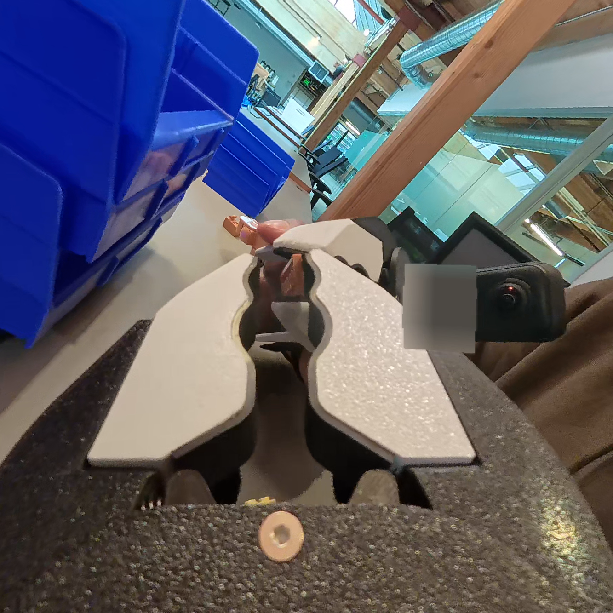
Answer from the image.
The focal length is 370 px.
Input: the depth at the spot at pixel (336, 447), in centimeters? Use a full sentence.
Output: The camera is separated from the spot at pixel (336, 447) by 7.2 cm.
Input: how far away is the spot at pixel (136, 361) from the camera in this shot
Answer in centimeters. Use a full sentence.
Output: The distance between the lens and the spot at pixel (136, 361) is 8.1 cm.
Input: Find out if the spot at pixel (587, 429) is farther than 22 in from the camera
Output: no
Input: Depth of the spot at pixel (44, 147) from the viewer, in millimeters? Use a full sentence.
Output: From the viewpoint of this photo, the spot at pixel (44, 147) is 110 mm away.
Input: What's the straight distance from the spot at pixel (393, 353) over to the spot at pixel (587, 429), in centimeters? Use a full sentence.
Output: In the real scene, the spot at pixel (393, 353) and the spot at pixel (587, 429) are separated by 28.5 cm, point to point.
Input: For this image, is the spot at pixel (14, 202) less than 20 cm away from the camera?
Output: yes
